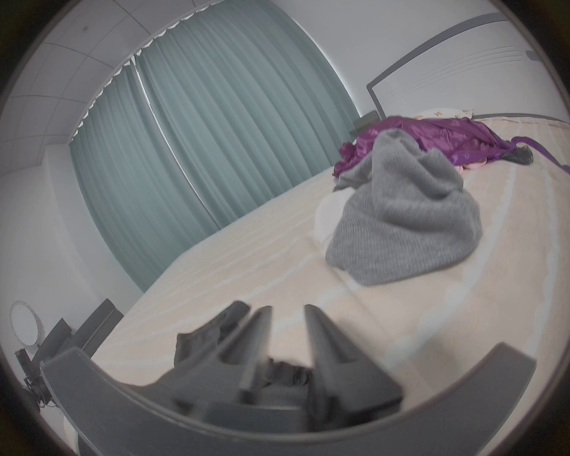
the depth at the surface at <248, 273>? Give it in cm. Number only.

27.5

What is the distance between the camera and the surface at <313, 118>? Give it in cm. Number only.

120.1

Which is closer to where the photo was taken from, the surface at <216, 147> or the surface at <232, 310>?

surface at <232, 310>

how far away is the surface at <365, 107> from the camera in this shot
Give it in cm. Number only.

103.1

Checking: how far is the surface at <218, 127> from my camera right now? Give it in cm. Number only.

112.8

the depth at the surface at <277, 125>? Give it in cm. Number only.

118.6

